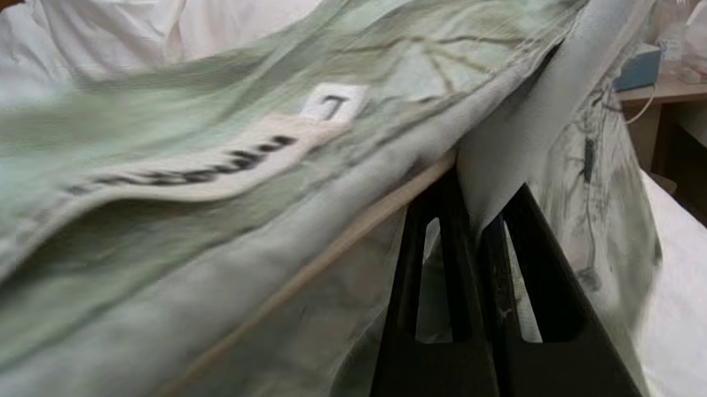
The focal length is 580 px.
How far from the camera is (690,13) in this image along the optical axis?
4.521 ft

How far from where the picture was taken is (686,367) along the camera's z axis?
0.516 m

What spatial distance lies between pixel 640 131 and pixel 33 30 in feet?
4.534

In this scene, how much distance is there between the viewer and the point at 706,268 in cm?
64.6

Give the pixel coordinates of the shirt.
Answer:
(413, 36)

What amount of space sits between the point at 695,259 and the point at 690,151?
0.992 meters

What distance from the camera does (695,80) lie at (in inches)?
52.81

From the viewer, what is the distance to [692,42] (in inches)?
54.66

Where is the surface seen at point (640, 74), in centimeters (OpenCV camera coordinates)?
(69.7, -30.2, 133.5)

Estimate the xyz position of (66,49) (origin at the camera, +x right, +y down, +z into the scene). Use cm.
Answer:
(-38.9, -20.5, 83.0)

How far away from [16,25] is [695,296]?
1.010 m

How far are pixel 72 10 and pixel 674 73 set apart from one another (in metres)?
1.326

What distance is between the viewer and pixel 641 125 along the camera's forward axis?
1.486 meters

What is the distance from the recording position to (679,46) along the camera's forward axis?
141.4 centimetres

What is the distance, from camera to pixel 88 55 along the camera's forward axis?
806mm
